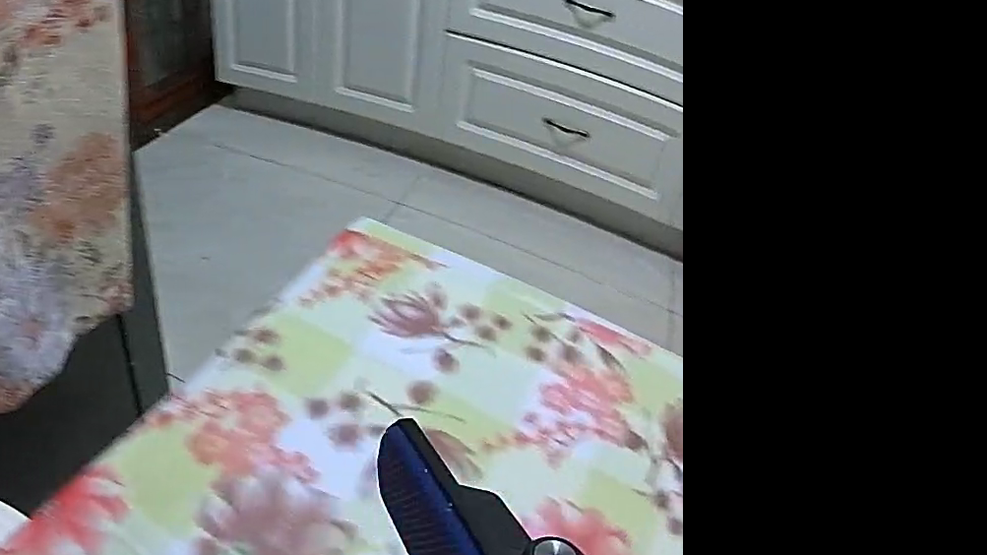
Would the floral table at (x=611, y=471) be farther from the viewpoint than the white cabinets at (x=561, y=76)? no
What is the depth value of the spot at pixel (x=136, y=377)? 82.0 centimetres
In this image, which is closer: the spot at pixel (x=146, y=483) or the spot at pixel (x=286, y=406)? the spot at pixel (x=146, y=483)
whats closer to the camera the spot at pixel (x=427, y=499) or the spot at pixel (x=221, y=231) the spot at pixel (x=427, y=499)
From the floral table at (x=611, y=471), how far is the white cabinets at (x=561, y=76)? 133.5 centimetres
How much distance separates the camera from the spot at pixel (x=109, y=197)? 59.9 centimetres
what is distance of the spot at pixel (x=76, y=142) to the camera 52.8 centimetres
